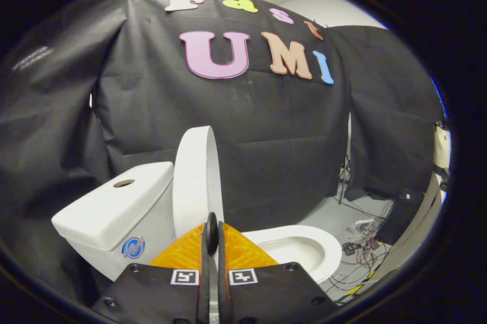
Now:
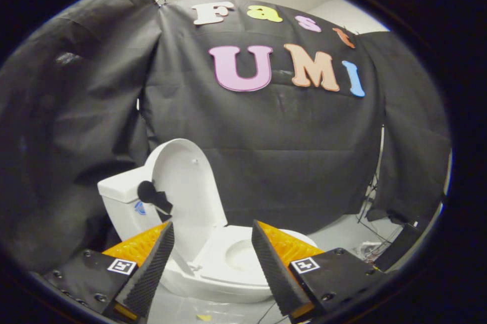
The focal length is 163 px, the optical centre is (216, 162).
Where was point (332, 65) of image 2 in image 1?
[305, 55]
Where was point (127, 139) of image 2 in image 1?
[80, 146]
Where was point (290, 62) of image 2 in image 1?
[267, 50]
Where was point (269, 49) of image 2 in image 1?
[246, 36]
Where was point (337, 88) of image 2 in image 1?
[310, 76]
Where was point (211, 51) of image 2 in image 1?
[182, 36]
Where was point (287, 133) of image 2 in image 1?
[267, 123]
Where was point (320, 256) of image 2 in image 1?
on the gripper
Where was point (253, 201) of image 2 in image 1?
[239, 200]
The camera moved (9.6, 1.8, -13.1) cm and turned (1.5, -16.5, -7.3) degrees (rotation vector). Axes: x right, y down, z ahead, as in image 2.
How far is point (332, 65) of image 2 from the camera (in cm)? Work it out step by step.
Same point in image 1: (305, 55)
Lens distortion: too large to triangulate
Depth ≈ 62.5 cm
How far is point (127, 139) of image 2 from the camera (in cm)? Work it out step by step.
Same point in image 1: (80, 146)
Lens distortion: too large to triangulate
Depth ≈ 63.0 cm
